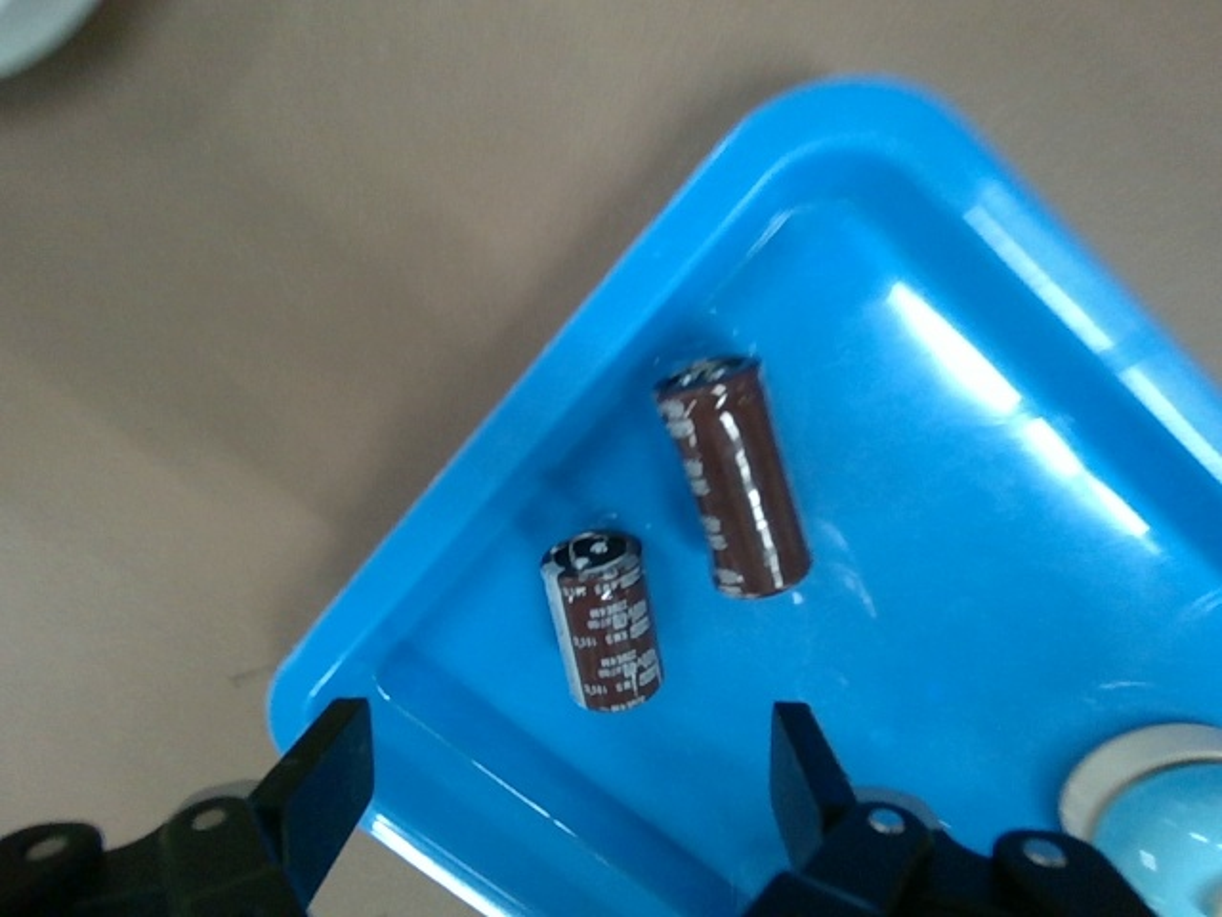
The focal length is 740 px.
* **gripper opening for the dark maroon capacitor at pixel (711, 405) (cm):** 2.4
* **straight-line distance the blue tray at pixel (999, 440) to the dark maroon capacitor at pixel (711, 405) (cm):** 9.0
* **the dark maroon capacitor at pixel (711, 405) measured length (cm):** 6.4
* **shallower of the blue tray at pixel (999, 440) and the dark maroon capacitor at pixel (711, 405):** dark maroon capacitor
